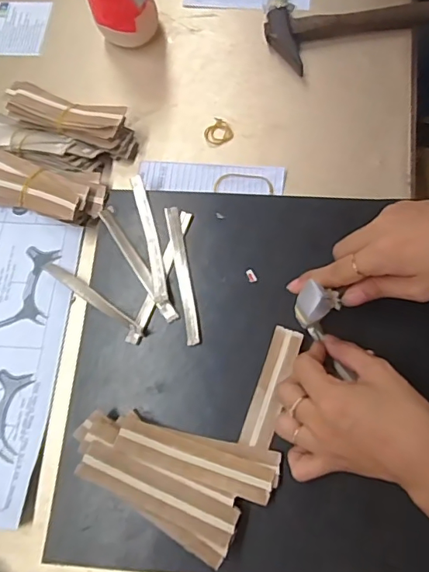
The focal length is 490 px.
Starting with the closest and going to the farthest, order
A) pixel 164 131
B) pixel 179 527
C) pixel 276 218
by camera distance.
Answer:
pixel 179 527, pixel 276 218, pixel 164 131

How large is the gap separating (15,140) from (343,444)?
1.312ft

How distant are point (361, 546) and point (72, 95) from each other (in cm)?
49.8

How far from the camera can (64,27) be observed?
1.800 ft

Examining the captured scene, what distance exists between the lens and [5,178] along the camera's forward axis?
48.1 centimetres

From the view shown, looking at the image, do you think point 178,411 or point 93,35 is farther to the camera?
point 93,35

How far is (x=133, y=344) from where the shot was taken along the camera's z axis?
43.1 cm

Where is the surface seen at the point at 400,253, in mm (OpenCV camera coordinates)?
(128, -23, 324)

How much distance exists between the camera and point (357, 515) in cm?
37.9

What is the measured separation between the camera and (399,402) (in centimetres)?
33.0

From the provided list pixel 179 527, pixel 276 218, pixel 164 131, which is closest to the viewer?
pixel 179 527

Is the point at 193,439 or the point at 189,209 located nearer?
the point at 193,439

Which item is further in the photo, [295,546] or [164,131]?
[164,131]

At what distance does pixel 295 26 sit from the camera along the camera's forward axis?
0.478 meters

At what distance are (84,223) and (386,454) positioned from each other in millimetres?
322

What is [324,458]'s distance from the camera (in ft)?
1.185

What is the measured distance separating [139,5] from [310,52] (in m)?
0.182

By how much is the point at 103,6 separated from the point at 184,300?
0.296 metres

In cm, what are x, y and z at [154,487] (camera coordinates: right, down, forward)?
(-4.1, 14.5, 39.3)

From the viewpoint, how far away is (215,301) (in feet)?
1.412

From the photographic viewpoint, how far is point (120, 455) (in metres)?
0.398

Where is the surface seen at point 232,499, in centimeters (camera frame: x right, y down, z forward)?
(1.5, 15.4, 38.6)

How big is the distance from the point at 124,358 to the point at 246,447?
12.3cm
